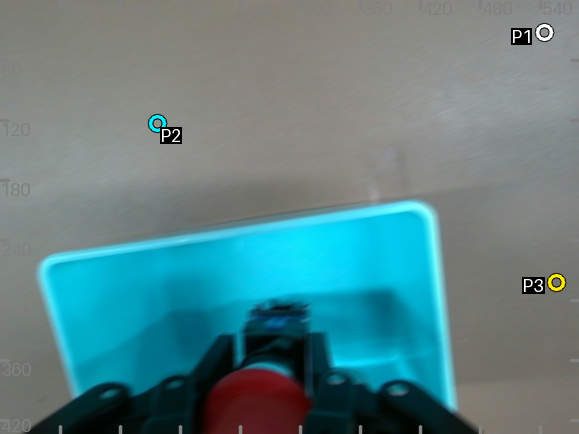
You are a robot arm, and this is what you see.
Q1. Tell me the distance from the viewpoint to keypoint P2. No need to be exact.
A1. around 19 cm

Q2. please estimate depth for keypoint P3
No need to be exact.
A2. around 19 cm

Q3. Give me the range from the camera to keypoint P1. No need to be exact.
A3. around 17 cm

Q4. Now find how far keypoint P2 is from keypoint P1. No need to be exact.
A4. around 20 cm

